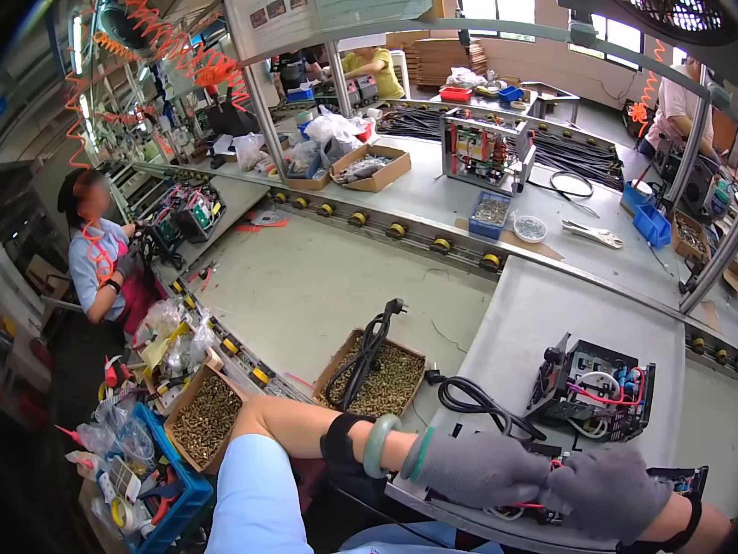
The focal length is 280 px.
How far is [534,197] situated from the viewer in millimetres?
774

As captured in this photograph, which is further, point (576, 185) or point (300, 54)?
point (300, 54)

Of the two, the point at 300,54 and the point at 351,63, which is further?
the point at 300,54

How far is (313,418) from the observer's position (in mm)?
261

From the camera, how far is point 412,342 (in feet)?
2.120

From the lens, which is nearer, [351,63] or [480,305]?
[480,305]

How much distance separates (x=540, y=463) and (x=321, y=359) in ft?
1.893

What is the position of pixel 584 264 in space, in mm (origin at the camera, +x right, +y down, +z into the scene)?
(558, -30, 580)

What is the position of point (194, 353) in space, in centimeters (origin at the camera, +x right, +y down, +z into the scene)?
(-42.4, 18.5, 57.0)

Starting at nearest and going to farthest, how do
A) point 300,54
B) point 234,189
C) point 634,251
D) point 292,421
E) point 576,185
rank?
1. point 292,421
2. point 634,251
3. point 576,185
4. point 234,189
5. point 300,54

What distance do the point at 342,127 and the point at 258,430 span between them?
1033 millimetres

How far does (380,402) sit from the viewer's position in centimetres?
55.3

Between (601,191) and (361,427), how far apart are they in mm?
1080

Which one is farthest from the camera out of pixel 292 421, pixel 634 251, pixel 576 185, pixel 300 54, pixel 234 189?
pixel 300 54

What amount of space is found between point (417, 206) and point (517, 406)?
2.126 ft

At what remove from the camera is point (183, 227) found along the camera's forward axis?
0.973 metres

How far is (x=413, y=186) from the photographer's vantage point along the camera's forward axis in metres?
0.938

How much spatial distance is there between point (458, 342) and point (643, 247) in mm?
673

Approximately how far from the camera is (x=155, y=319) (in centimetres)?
70.8

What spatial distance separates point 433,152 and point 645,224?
2.820ft

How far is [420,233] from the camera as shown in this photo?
0.821 m

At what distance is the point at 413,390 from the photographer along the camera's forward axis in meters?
0.554

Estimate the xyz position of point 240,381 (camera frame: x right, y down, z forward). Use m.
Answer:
(-0.303, 0.243, 0.580)
